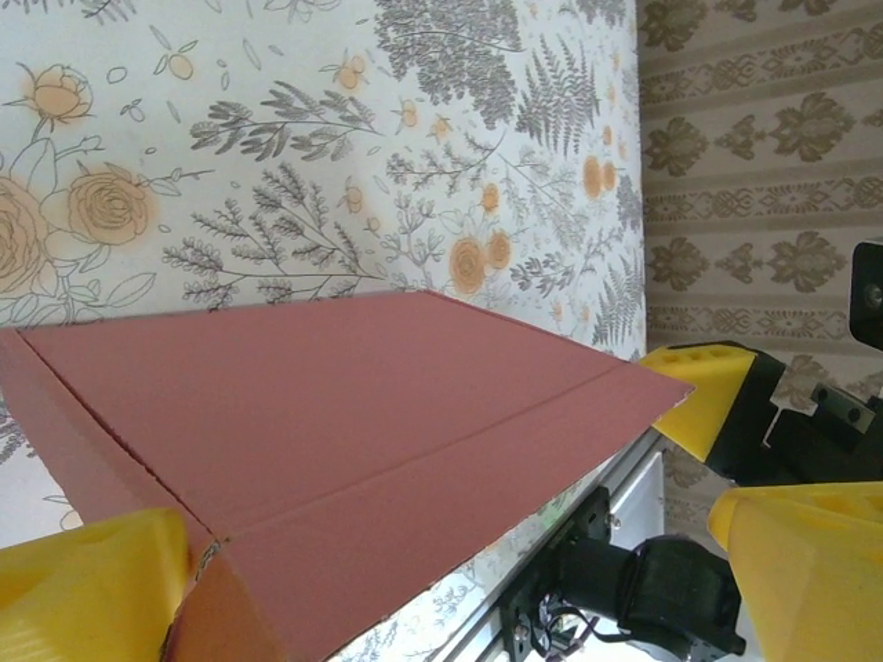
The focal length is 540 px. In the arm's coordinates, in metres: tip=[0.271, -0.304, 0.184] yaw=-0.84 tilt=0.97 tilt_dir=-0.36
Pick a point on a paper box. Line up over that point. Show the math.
Paper box: at (345, 447)
Going straight down, the gripper lands at: (340, 492)
Error right in the picture ≈ 0.016 m
Error up in the picture ≈ 0.003 m
Picture right, in the arm's axes = (cos(yaw), sin(yaw)) = (cos(-0.84), sin(-0.84)) = (0.667, -0.745)
Picture up, in the arm's axes = (-sin(yaw), cos(yaw)) = (0.745, 0.667)
Move = error right * picture right + error up * picture up = 0.016 * (0.667, -0.745) + 0.003 * (0.745, 0.667) = (0.013, -0.010) m
Goal = tip + move = (0.271, -0.304) + (0.013, -0.010) = (0.284, -0.314) m
Length of the move = sqrt(0.013^2 + (-0.010)^2) = 0.016 m
Already lined up (within 0.02 m)? 0.016 < 0.02, so yes
